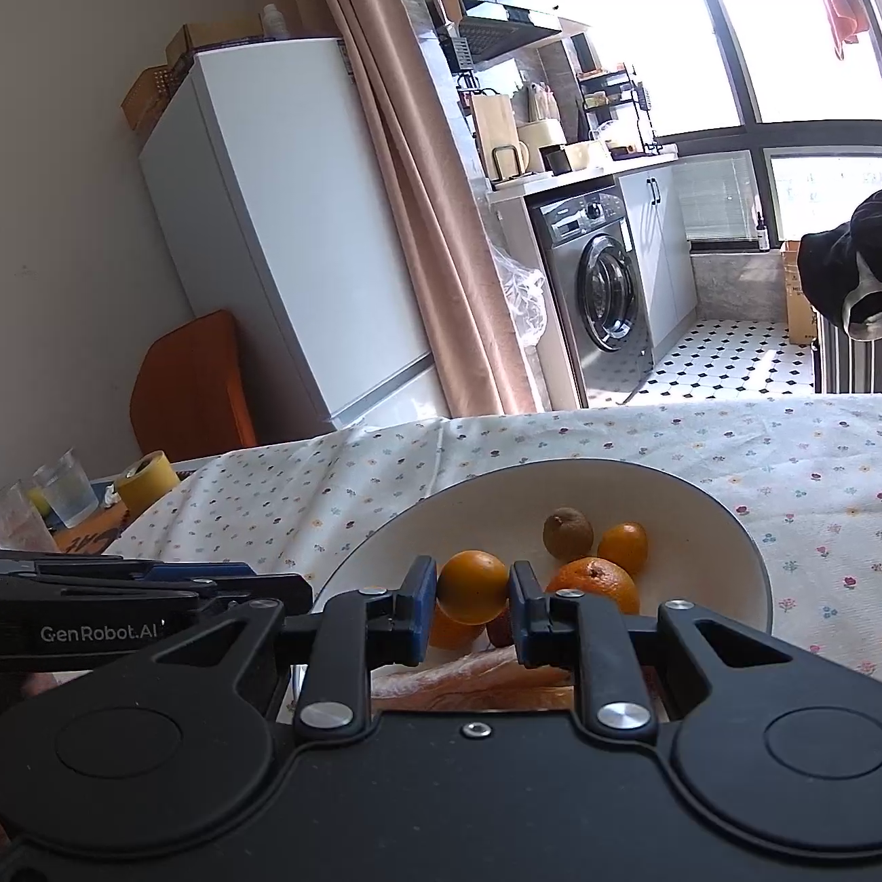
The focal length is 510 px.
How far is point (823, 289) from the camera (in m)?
0.793
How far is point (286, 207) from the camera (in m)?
0.890
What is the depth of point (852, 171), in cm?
162.1
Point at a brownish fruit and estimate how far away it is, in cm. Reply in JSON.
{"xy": [568, 534], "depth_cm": 24.6}
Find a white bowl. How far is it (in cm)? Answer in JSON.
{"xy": [704, 558], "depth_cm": 20.4}
